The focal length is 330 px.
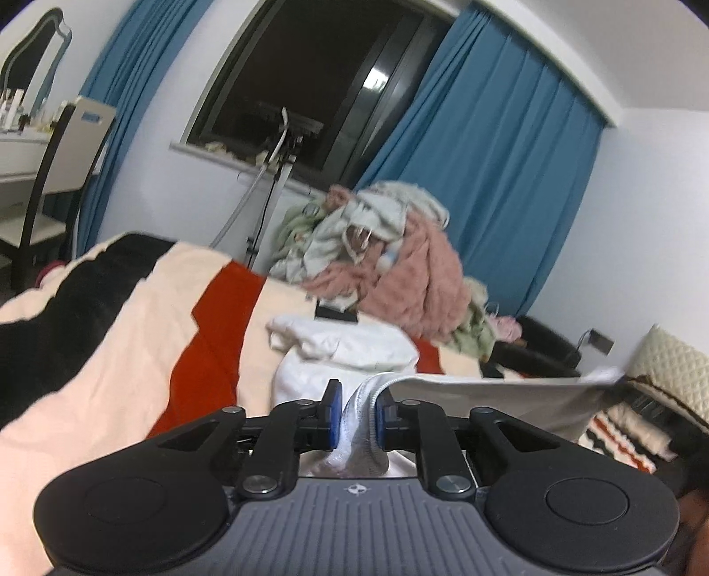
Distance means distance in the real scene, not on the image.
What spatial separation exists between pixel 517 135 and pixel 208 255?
6.185 feet

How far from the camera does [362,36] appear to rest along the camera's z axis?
1.442 metres

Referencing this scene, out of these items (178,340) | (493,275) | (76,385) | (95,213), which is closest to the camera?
(76,385)

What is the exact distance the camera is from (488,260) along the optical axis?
1935mm

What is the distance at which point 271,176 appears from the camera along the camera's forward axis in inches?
55.41

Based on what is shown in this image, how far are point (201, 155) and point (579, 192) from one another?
241.2 cm

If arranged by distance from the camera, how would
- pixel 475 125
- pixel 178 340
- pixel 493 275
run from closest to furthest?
pixel 178 340 < pixel 475 125 < pixel 493 275

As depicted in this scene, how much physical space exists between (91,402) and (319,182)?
1668mm

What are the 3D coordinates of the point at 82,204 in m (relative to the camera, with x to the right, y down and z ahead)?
(-1.420, -0.546, 1.203)

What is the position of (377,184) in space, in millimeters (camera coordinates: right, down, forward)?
(91, -594, 1487)

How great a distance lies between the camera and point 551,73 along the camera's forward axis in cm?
150.2

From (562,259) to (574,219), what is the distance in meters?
0.321

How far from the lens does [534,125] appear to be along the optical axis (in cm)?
164.7

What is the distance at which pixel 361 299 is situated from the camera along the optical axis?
1281 mm

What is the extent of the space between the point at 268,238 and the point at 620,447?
1.701 metres

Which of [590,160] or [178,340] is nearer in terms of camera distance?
[178,340]

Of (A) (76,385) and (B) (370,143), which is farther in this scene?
(B) (370,143)

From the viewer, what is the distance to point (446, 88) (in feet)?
4.892

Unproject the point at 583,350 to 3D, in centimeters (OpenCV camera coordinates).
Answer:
(133.6, 23.6, 162.9)

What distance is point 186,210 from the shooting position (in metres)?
1.510

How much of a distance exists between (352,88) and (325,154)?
0.431 m

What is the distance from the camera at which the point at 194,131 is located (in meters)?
1.434

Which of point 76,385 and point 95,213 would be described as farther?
point 95,213
